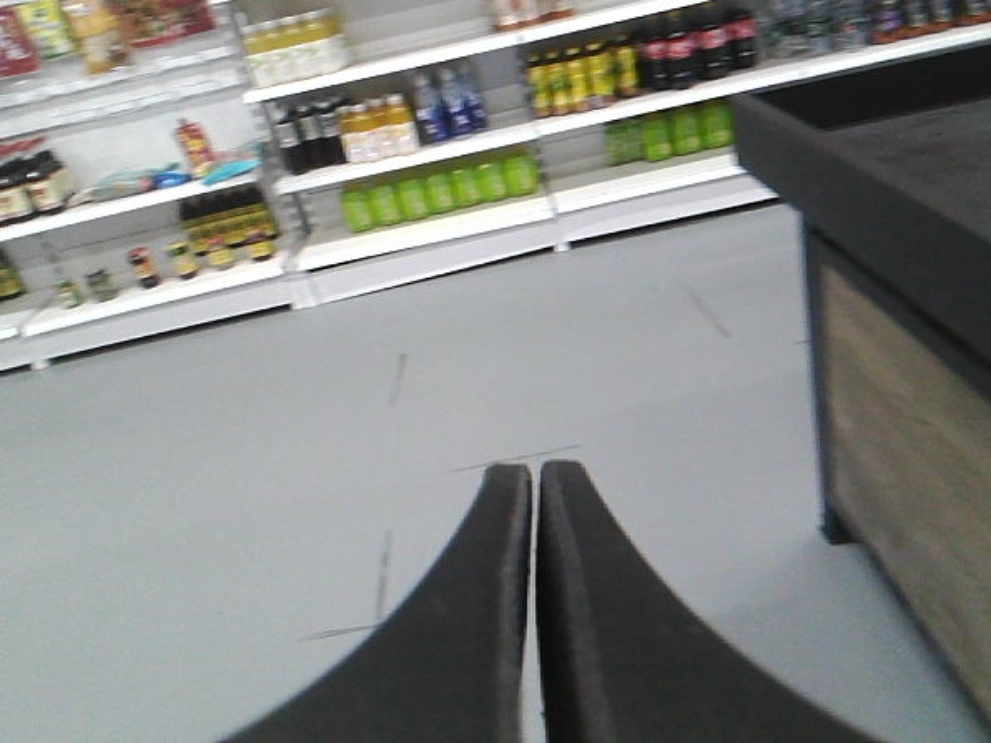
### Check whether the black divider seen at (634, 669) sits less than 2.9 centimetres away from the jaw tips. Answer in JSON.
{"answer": false}

